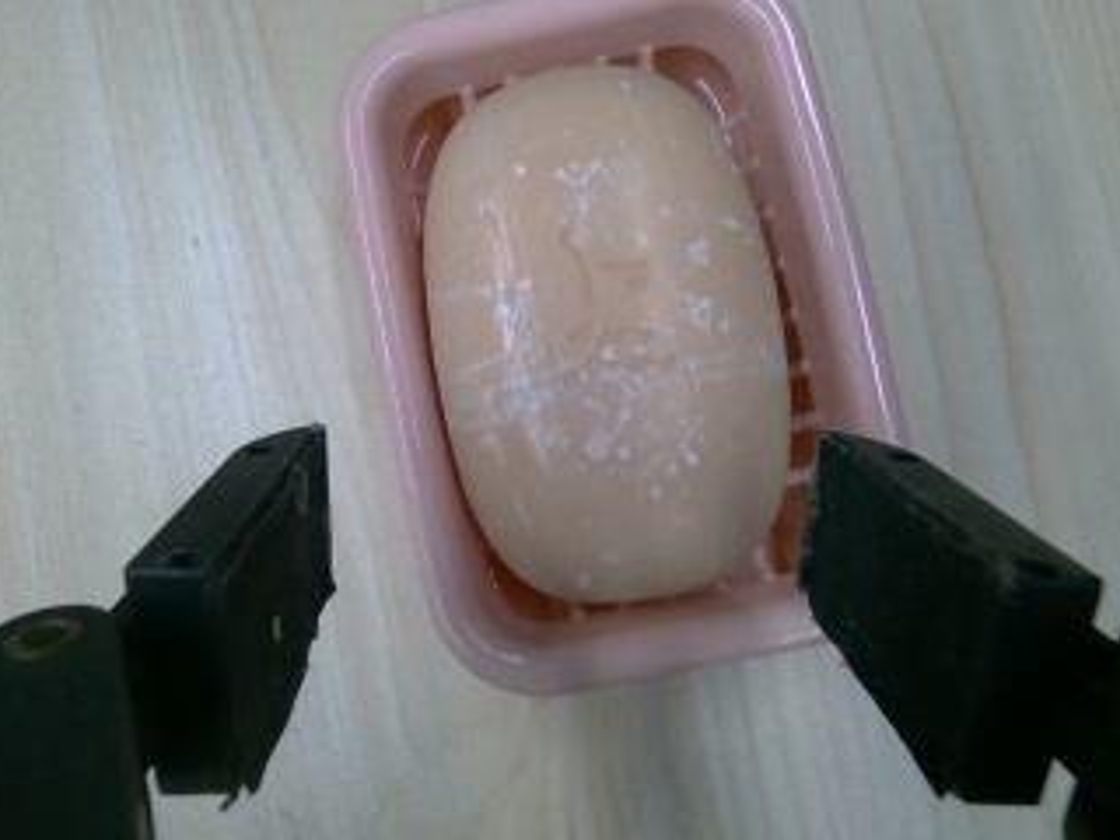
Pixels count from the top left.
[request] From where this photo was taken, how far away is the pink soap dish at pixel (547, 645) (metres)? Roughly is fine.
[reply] I'd estimate 0.13 metres.
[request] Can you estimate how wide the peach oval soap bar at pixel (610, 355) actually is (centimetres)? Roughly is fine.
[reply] 6 centimetres, roughly.
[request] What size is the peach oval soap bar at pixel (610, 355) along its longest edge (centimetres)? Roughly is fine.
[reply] It measures roughly 9 centimetres.
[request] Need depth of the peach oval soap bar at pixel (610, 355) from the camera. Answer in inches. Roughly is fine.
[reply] Maybe 5 inches.
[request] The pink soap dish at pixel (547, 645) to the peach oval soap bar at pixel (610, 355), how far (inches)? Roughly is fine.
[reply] Best guess: 2 inches.
